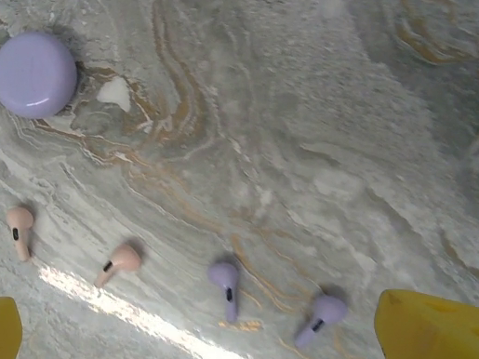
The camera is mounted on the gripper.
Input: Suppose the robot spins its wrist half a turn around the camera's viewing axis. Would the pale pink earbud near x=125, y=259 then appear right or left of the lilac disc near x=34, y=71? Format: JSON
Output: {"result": "left"}
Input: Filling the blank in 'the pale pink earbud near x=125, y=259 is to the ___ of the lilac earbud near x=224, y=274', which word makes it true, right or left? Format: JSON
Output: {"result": "left"}
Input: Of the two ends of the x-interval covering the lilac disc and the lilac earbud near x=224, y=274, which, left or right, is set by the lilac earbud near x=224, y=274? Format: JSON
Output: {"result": "right"}
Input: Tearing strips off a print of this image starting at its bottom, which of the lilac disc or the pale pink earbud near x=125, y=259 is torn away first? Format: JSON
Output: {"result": "the pale pink earbud"}
